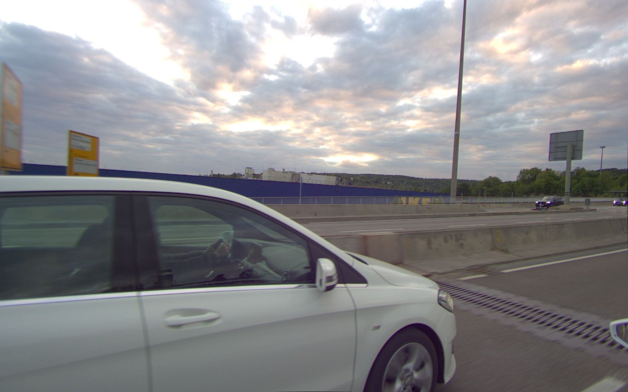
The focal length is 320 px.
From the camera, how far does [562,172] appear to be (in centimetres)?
3489

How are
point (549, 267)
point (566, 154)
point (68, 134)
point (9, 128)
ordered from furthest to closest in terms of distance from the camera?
point (566, 154)
point (68, 134)
point (9, 128)
point (549, 267)

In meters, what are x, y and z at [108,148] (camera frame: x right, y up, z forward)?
(-15.97, 3.67, 24.69)

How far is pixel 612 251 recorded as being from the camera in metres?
9.81

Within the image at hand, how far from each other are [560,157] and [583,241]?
30575mm

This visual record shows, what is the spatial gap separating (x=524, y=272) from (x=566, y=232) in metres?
6.21

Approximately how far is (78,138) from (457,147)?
4428 cm

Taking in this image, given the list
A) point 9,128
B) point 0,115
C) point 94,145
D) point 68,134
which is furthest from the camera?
point 94,145

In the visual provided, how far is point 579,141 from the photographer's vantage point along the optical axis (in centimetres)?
3398

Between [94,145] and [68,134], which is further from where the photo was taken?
[94,145]

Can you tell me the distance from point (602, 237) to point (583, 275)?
7596 mm

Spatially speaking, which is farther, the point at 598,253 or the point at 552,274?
the point at 598,253

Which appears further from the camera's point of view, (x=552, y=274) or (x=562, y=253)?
(x=562, y=253)

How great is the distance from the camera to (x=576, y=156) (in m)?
34.2

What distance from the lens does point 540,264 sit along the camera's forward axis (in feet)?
25.0

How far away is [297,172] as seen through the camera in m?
78.1

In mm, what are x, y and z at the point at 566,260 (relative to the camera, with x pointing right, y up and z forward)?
(6303, -1513, 8108)

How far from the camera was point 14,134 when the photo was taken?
12399mm

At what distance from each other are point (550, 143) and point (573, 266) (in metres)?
35.9

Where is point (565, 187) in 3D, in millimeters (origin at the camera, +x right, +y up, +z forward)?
(26509, 1181, 34319)

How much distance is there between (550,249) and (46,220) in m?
11.4

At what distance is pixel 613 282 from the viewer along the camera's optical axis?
20.0 feet

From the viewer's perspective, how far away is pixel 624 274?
680 centimetres
